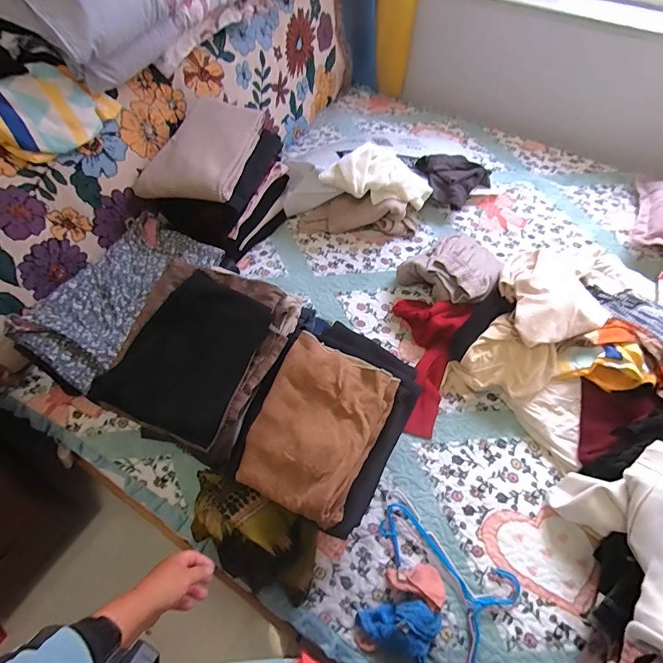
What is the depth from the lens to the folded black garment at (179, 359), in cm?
75.1
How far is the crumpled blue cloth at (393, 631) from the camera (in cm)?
70.5
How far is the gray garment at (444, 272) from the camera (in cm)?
108.8
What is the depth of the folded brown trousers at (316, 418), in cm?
75.1
